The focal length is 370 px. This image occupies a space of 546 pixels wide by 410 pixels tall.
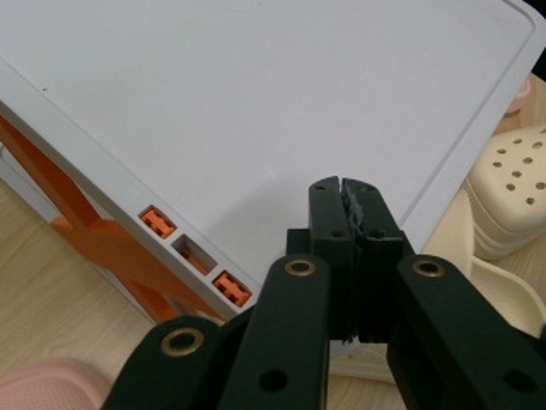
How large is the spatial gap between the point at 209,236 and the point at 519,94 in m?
0.455

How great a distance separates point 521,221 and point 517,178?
38mm

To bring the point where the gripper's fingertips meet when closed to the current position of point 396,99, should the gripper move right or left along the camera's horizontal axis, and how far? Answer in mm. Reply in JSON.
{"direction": "right", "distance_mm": 31}

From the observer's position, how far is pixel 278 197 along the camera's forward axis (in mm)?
115

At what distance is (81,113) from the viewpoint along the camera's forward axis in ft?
0.381

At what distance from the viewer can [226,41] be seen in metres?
0.144

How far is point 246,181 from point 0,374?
0.209m

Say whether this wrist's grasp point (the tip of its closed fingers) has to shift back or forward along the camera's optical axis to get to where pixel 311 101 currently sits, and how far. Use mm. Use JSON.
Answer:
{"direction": "forward", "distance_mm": 27}

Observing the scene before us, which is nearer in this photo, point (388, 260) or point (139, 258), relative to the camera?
point (388, 260)

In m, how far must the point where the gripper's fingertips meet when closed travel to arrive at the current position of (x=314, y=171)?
0.018

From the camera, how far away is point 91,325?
243 millimetres

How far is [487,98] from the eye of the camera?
157 mm

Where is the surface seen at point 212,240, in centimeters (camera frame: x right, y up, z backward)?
(-1.6, -1.0, -10.4)

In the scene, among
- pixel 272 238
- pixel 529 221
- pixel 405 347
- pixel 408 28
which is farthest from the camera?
pixel 529 221

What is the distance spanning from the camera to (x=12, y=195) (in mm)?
276

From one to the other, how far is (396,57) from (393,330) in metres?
0.128

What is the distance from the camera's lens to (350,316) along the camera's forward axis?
78 mm

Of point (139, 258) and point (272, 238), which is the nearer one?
point (272, 238)

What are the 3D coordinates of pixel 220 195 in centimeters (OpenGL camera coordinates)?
(-1.5, 0.3, -11.2)

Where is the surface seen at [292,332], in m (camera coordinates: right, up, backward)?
(0.003, -0.019, -0.056)

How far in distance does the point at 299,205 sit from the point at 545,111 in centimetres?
49.7

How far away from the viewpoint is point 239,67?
139 millimetres

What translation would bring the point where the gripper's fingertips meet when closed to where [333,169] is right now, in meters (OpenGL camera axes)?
(0.001, 0.014, -0.014)

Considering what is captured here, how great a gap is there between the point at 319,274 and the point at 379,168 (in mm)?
70

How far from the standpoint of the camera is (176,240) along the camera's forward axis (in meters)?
0.099

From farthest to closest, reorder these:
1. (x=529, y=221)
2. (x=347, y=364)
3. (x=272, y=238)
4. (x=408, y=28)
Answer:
(x=529, y=221)
(x=347, y=364)
(x=408, y=28)
(x=272, y=238)
